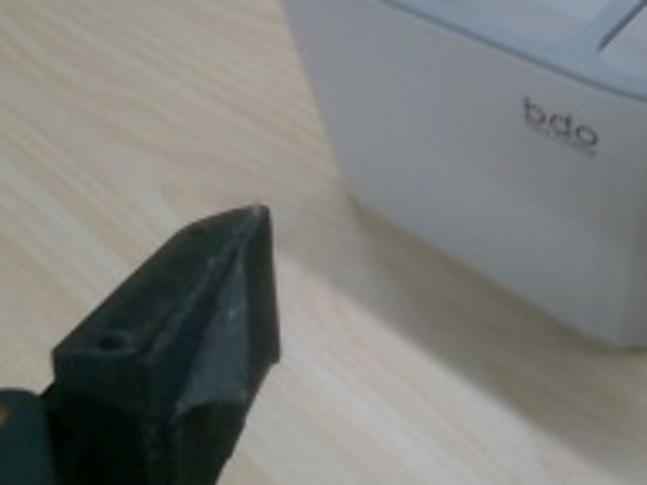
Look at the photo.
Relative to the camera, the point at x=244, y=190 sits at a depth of 0.31 meters.
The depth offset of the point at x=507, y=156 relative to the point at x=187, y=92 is -0.17 meters.
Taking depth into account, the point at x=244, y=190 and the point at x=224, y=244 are 0.22 meters apart.
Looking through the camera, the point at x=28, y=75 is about 0.39 meters away.
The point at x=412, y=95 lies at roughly 0.20 meters from the camera.
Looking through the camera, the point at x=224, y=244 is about 0.09 meters away.
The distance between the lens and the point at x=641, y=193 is 0.16 meters.
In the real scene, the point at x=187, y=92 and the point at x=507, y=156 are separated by 0.21 meters, point to point.
